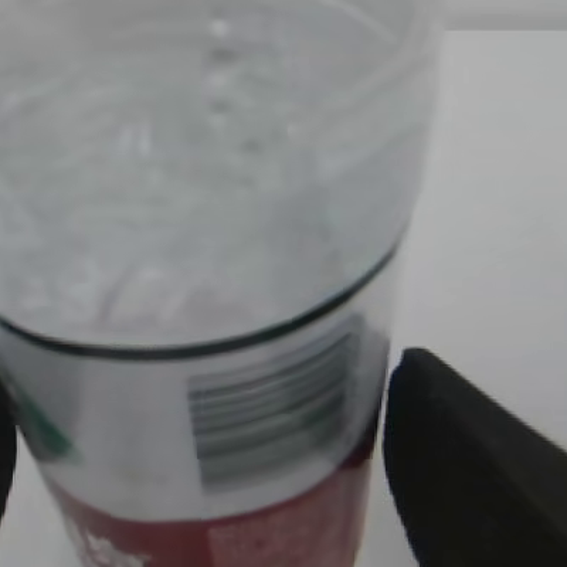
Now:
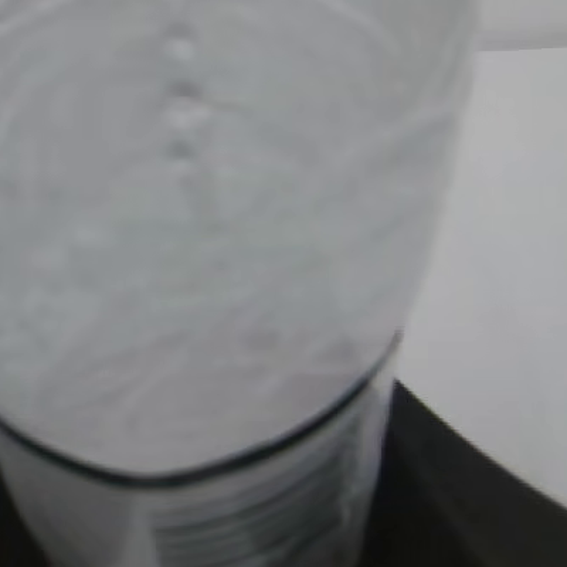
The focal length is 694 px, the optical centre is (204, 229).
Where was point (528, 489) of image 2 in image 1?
on the gripper
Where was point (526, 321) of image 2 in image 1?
out of view
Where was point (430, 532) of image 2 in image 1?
on the gripper
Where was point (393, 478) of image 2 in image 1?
on the gripper
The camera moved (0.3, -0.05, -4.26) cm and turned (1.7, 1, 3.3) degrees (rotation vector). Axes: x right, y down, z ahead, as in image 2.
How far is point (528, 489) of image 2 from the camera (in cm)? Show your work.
Same point in image 1: it moves with the camera, so can't triangulate
Depth by eye ≈ 7.7 cm
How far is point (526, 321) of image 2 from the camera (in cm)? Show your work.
Same point in image 1: out of view, so can't triangulate
Depth by eye ≈ 25.6 cm
